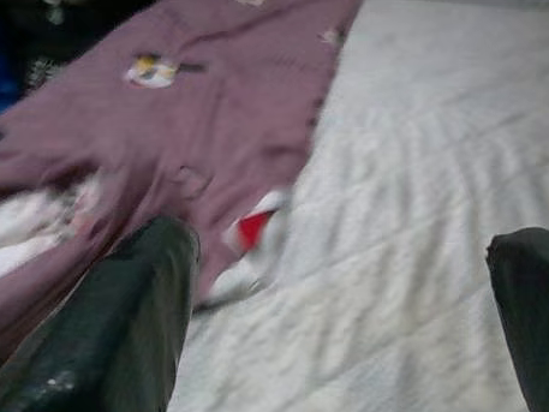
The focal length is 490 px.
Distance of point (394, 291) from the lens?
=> about 415 millimetres
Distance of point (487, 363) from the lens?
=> about 354 millimetres
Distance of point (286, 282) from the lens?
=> about 423 millimetres
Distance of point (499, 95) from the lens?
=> about 777 millimetres
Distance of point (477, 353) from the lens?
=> about 361 millimetres
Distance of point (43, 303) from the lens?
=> about 317 millimetres
